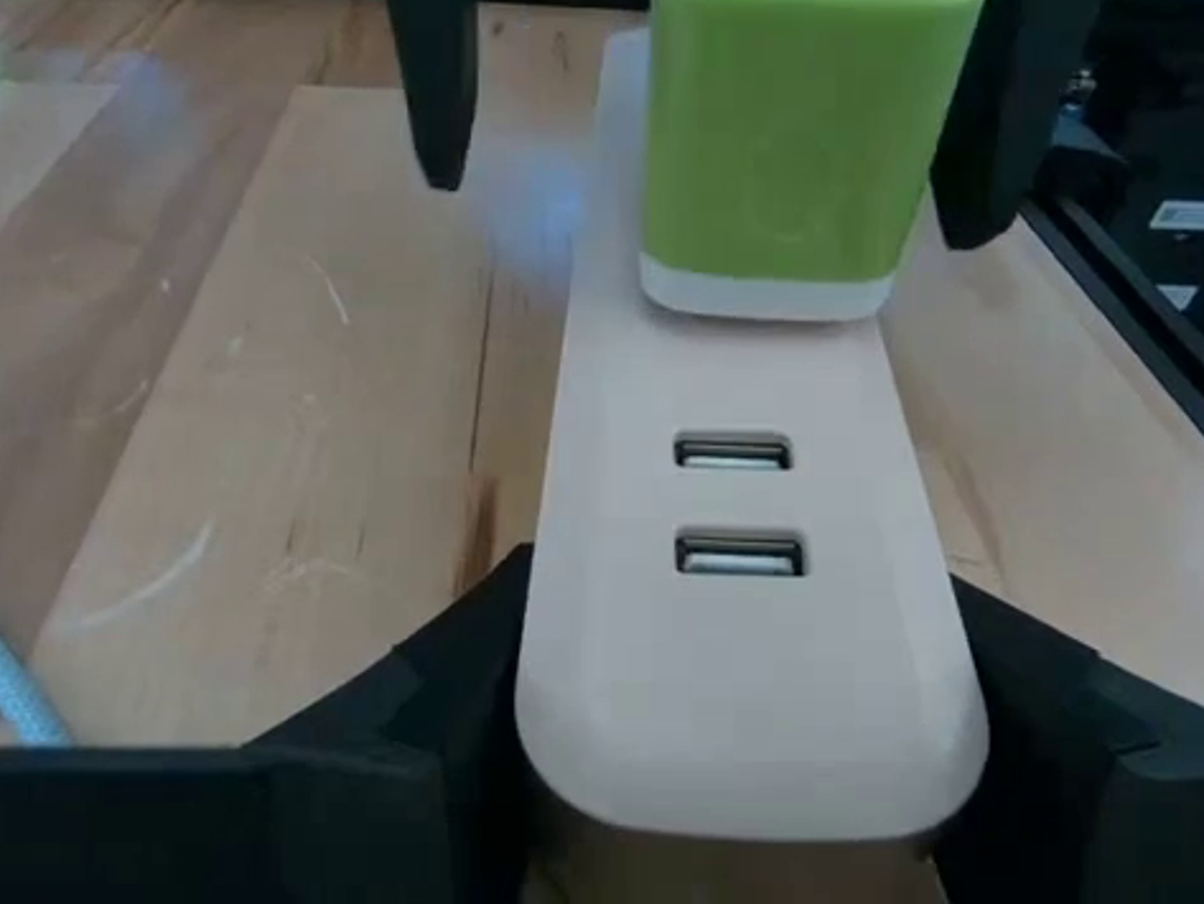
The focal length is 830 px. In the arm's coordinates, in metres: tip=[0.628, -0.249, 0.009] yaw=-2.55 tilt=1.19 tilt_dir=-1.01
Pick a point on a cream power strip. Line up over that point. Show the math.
Cream power strip: at (744, 574)
Going straight down, the gripper lands at: (693, 598)
Gap right in the image ≈ 0.001 m
Gap up in the image ≈ -0.015 m, ignoring height (the point only appears above the landing spot because of the viewpoint)
Image right, in the arm's axes = (cos(yaw), sin(yaw)) = (cos(-2.55), sin(-2.55)) = (-0.830, -0.558)
Image up, in the arm's axes = (-sin(yaw), cos(yaw)) = (0.558, -0.830)
Move = gap right · image right + gap up · image up = 0.001 · (-0.830, -0.558) + (-0.015) · (0.558, -0.830) = (-0.009, 0.012) m
Goal = tip + move = (0.628, -0.249) + (-0.009, 0.012) = (0.619, -0.237) m
Distance to move = √((-0.009)² + 0.012²) = 0.015 m
Already lined up (within 0.02 m)? 0.015 < 0.02, so yes
